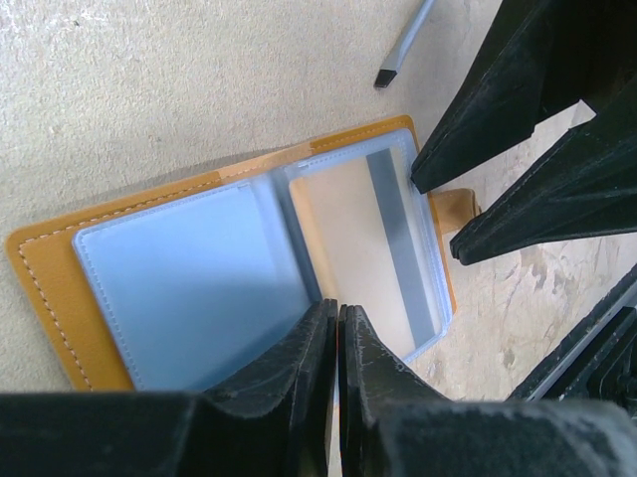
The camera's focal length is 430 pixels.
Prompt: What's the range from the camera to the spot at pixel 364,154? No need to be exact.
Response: Around 6 inches.

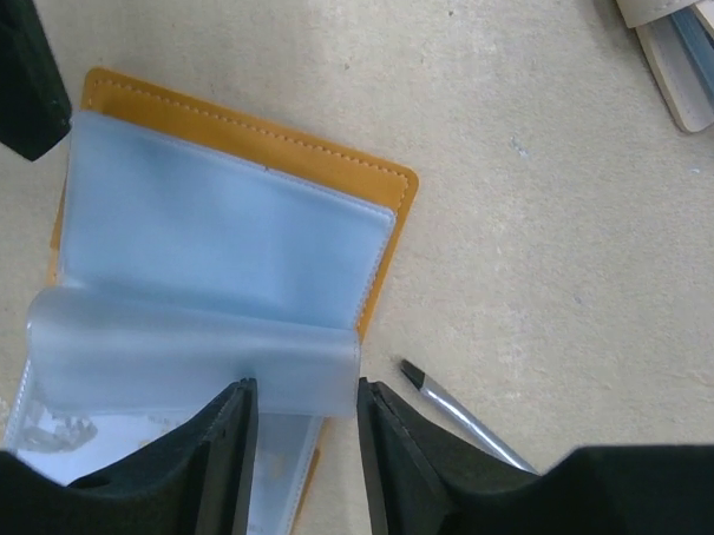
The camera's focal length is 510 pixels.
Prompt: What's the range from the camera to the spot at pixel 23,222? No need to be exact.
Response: Around 6 inches.

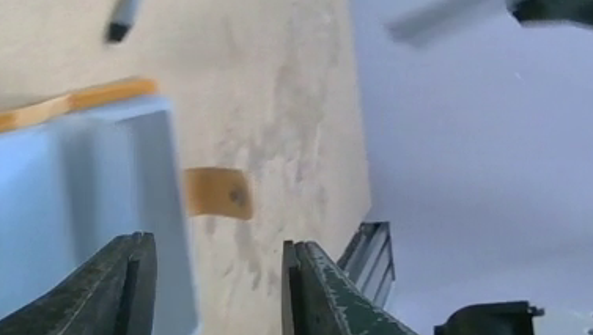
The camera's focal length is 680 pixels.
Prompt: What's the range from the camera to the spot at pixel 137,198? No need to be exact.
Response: Around 9 inches.

